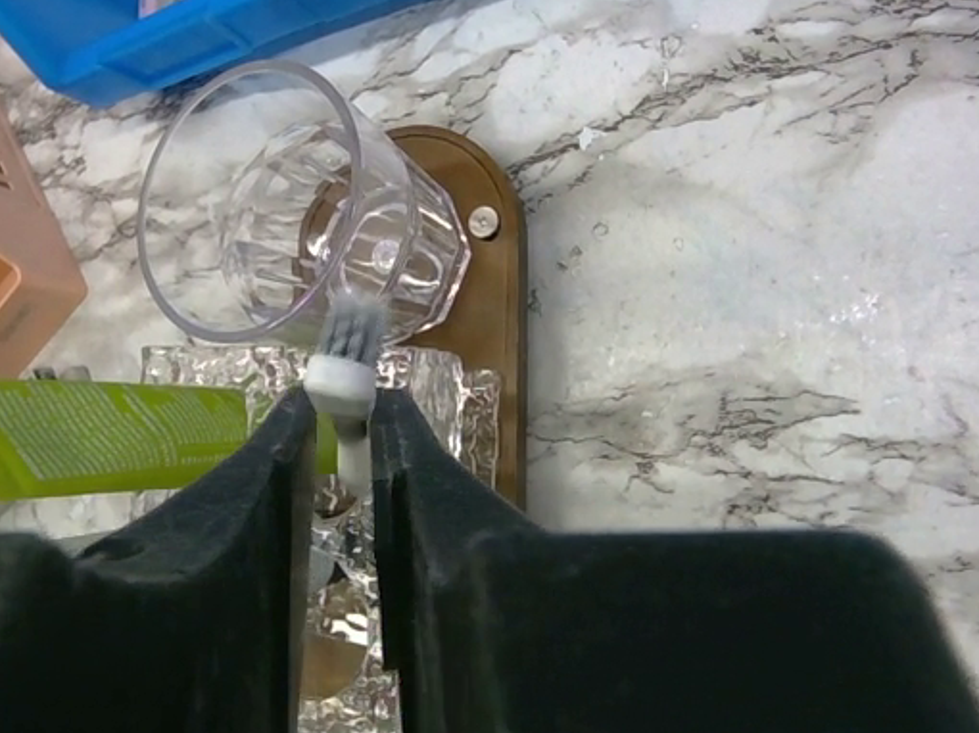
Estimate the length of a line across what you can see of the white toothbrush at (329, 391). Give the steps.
Real span ≈ 1.2 cm
Edge pixels: (305, 389), (374, 396)
Apparent span = √((374 − 305)² + (396 − 389)²) = 69 px
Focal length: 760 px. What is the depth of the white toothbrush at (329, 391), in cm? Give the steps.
Depth = focal length × real span ÷ apparent span = 760 × 1.2 ÷ 69 = 13.2 cm
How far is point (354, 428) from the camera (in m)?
0.141
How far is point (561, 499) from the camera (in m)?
0.272
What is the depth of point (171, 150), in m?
0.239
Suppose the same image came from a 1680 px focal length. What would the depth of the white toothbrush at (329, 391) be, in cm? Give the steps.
Depth = focal length × real span ÷ apparent span = 1680 × 1.2 ÷ 69 = 29.2 cm
